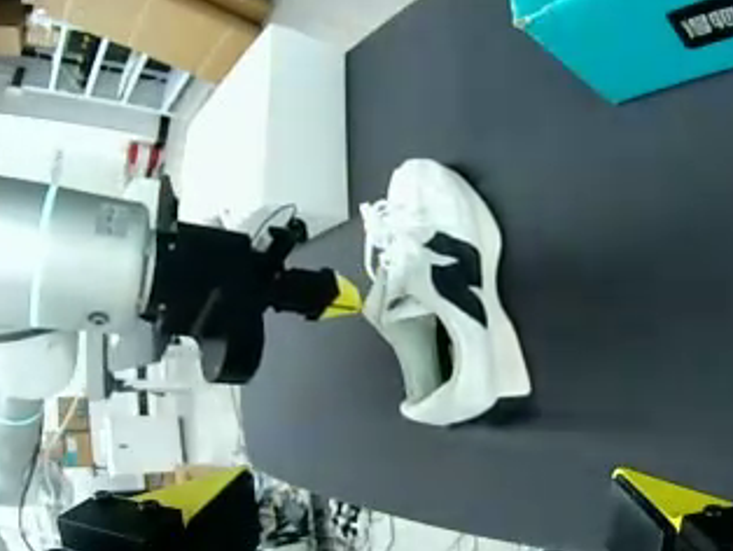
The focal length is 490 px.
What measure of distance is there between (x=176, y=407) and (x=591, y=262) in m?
4.088

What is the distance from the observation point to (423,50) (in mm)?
617

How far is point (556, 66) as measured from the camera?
0.451 metres

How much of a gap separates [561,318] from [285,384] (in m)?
0.522

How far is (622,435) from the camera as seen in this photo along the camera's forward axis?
36.3 cm

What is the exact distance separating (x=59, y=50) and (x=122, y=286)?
4891mm

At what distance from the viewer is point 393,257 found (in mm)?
449

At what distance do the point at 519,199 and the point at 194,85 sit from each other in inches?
194.84

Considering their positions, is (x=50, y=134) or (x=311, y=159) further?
(x=50, y=134)

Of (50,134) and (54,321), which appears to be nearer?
(54,321)

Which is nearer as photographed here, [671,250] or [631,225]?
[671,250]

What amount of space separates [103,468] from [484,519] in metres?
4.279

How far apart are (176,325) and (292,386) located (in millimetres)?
466

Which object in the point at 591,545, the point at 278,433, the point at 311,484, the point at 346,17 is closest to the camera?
the point at 591,545

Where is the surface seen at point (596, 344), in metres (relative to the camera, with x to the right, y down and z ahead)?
(0.199, 0.059, 0.394)

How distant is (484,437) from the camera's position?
482mm

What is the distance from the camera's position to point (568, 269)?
42.4 centimetres

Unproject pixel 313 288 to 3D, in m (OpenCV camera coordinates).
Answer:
(-0.044, 0.010, 0.414)

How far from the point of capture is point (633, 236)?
0.374 metres

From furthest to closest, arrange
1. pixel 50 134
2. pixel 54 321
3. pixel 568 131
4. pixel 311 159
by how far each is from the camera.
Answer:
pixel 50 134, pixel 311 159, pixel 568 131, pixel 54 321

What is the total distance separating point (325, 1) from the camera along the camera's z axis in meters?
2.597

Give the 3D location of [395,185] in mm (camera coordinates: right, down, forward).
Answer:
(30, -96, 523)

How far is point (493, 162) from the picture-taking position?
50.6 cm
